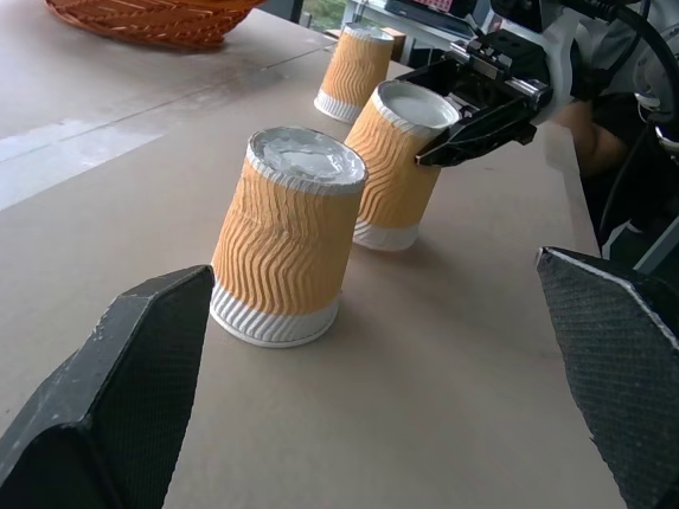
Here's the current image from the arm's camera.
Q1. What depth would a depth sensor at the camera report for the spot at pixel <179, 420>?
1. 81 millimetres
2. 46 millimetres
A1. 1

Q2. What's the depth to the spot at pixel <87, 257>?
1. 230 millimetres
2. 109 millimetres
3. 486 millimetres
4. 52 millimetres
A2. 1

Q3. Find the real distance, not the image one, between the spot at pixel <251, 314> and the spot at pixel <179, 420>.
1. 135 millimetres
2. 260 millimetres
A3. 1

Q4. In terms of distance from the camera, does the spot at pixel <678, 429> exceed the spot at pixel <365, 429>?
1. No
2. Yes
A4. 1

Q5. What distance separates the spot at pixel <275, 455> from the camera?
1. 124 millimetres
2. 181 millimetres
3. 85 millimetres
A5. 2

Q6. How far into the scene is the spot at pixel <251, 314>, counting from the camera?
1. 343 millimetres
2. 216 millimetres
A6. 2

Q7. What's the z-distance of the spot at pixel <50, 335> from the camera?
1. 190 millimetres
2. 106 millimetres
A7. 1

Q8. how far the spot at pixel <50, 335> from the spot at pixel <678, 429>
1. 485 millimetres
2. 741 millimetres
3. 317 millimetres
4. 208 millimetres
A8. 4

